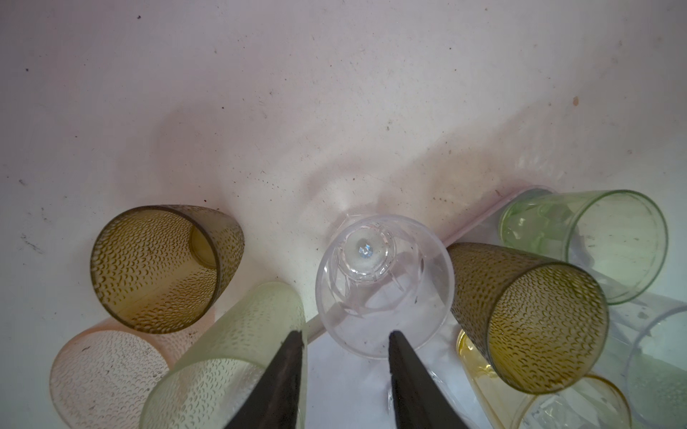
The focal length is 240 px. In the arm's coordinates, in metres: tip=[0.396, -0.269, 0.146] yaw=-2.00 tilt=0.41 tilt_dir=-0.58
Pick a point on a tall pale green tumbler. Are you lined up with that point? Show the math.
Tall pale green tumbler: at (230, 356)
Going straight down, the gripper lands at: (333, 259)
Error right in the image ≈ -0.052 m
Error up in the image ≈ -0.015 m
Image right, in the arm's axes = (cos(yaw), sin(yaw)) = (cos(-2.00), sin(-2.00)) = (-0.416, -0.909)
Image up, in the arm's axes = (-sin(yaw), cos(yaw)) = (0.909, -0.416)
Move = error right × image right + error up × image up = -0.052 × (-0.416, -0.909) + (-0.015) × (0.909, -0.416) = (0.008, 0.054) m
Target = tip + move = (0.396, -0.269) + (0.008, 0.054) = (0.404, -0.215) m
Distance to move = √(0.008² + 0.054²) = 0.055 m
Lined up (within 0.02 m)? 0.055 ≥ 0.02, so no
